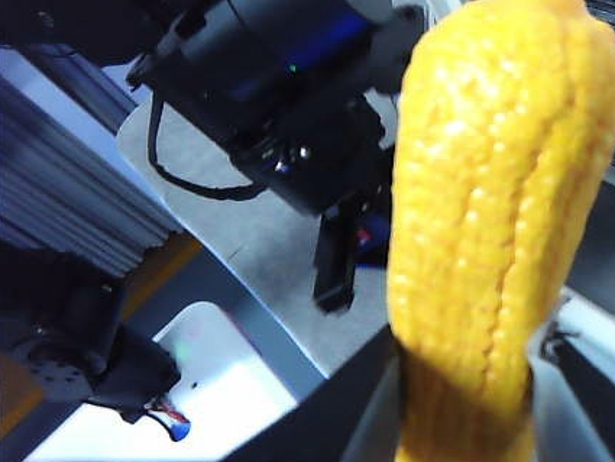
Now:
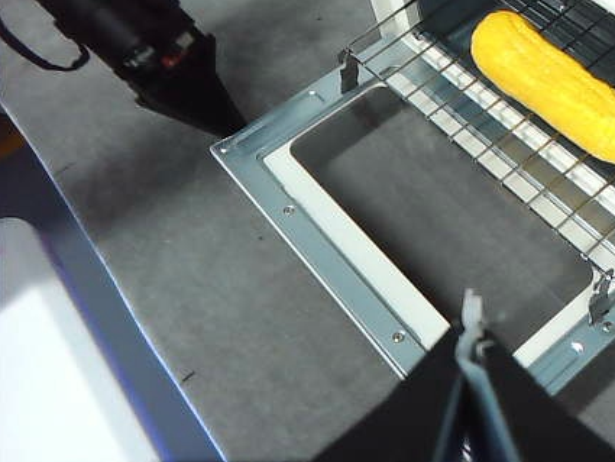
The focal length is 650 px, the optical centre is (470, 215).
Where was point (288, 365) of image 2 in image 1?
hidden
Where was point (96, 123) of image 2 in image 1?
[251, 213]
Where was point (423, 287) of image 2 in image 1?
hidden
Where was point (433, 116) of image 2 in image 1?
hidden
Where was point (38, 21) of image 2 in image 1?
[190, 144]
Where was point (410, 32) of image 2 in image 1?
hidden
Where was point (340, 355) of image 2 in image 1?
hidden
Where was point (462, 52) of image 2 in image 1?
hidden
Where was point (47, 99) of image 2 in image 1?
[209, 203]
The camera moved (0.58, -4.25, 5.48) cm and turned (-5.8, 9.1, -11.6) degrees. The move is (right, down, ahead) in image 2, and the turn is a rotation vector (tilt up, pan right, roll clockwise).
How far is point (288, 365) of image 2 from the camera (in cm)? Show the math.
Same point in image 1: hidden, so can't triangulate
Depth by eye ~ 41.9 cm
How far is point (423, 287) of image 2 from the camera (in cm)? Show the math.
Same point in image 1: hidden, so can't triangulate
Depth by eye ~ 44.0 cm
